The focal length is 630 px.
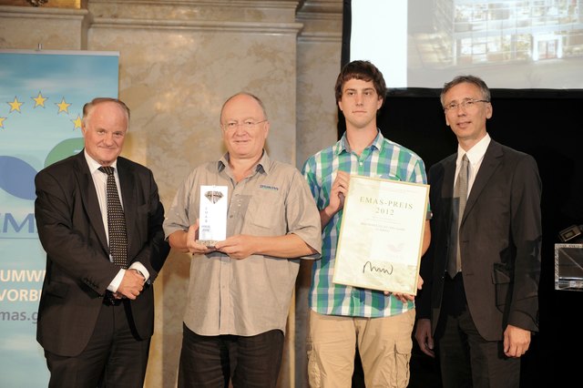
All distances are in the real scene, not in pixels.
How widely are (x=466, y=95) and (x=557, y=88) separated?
49.3 inches

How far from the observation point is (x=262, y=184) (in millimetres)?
2615

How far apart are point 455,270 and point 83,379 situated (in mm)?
1658

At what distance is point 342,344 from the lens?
2.69m

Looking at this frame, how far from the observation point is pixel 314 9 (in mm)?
4129

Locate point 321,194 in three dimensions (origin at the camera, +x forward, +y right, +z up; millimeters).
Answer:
(2889, 136, -2)

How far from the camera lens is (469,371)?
2799 millimetres

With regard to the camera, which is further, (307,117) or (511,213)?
(307,117)

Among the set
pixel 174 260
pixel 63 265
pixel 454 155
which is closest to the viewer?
pixel 63 265

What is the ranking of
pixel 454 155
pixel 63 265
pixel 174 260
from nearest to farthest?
1. pixel 63 265
2. pixel 454 155
3. pixel 174 260

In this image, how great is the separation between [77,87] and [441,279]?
224 centimetres

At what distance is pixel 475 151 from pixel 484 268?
0.57m

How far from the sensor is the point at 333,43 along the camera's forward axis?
4.16 meters

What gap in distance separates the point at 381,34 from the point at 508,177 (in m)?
1.53

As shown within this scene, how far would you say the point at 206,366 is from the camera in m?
2.51

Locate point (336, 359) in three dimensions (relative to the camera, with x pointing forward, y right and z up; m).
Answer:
(2.69, 0.19, -0.71)

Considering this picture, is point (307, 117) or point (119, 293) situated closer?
point (119, 293)

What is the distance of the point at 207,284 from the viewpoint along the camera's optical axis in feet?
8.37

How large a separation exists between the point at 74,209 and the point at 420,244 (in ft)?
4.83

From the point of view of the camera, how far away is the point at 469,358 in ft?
9.11

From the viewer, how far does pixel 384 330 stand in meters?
2.64

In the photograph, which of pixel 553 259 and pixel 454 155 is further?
pixel 553 259

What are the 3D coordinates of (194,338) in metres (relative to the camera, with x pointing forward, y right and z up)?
(2.54, -0.39, -0.58)
